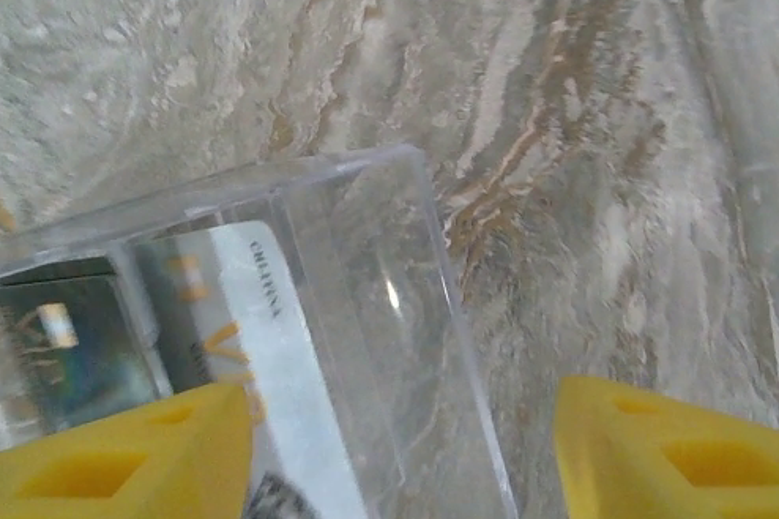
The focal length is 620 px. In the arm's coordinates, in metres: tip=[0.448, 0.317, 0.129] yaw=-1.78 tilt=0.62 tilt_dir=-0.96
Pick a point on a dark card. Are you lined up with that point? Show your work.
Dark card: pixel (65, 349)
Where the gripper would land if lowered straight down: (303, 335)
Error right in the image ≈ -0.049 m
Error up in the image ≈ -0.003 m
Image right, in the arm's axes = (cos(yaw), sin(yaw)) = (cos(-1.78), sin(-1.78)) = (-0.208, -0.978)
Image up, in the arm's axes = (-sin(yaw), cos(yaw)) = (0.978, -0.208)
Move = error right × image right + error up × image up = -0.049 × (-0.208, -0.978) + (-0.003) × (0.978, -0.208) = (0.007, 0.049) m
Goal = tip + move = (0.448, 0.317) + (0.007, 0.049) = (0.455, 0.366) m
Length of the move = √(0.007² + 0.049²) = 0.049 m
Lined up (within 0.02 m)? 0.049 ≥ 0.02, so no
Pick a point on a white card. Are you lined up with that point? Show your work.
White card: pixel (286, 382)
Where the gripper would land if lowered straight down: (303, 335)
Error right in the image ≈ -0.004 m
Error up in the image ≈ -0.011 m
Image right, in the arm's axes = (cos(yaw), sin(yaw)) = (cos(-1.78), sin(-1.78)) = (-0.208, -0.978)
Image up, in the arm's axes = (-sin(yaw), cos(yaw)) = (0.978, -0.208)
Move = error right × image right + error up × image up = -0.004 × (-0.208, -0.978) + (-0.011) × (0.978, -0.208) = (-0.010, 0.006) m
Goal = tip + move = (0.448, 0.317) + (-0.010, 0.006) = (0.438, 0.323) m
Length of the move = √((-0.010)² + 0.006²) = 0.012 m
Lined up (within 0.02 m)? 0.012 < 0.02, so yes
